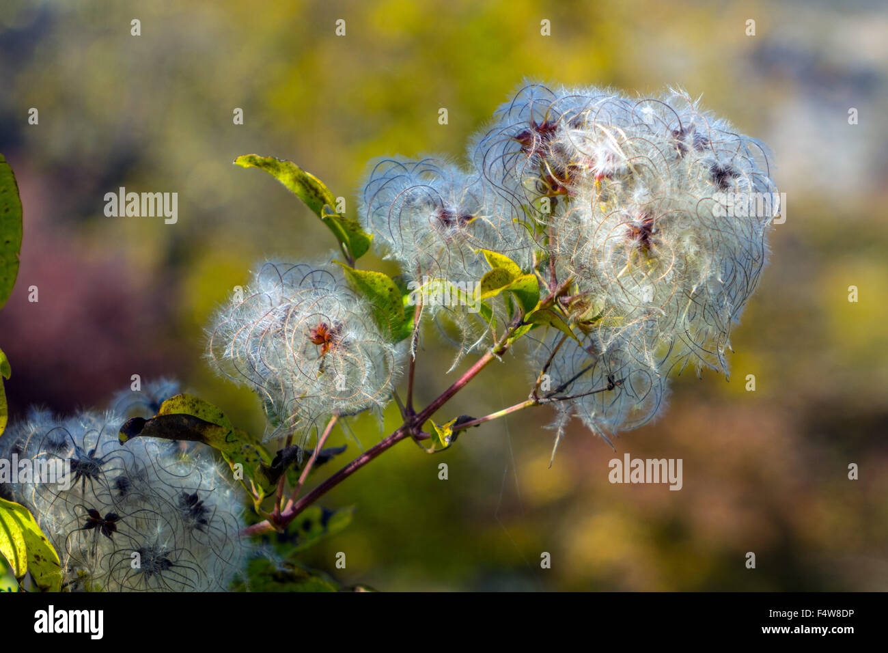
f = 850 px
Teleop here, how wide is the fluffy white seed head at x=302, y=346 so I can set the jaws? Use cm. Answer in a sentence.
The true width of the fluffy white seed head at x=302, y=346 is 4.4 cm.
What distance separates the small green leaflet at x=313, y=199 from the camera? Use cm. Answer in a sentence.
In camera coordinates, the small green leaflet at x=313, y=199 has a depth of 20.3 cm.
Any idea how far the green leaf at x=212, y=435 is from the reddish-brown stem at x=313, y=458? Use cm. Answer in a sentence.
The real-world distance between the green leaf at x=212, y=435 and the reddish-brown stem at x=313, y=458 is approximately 2.5 cm.
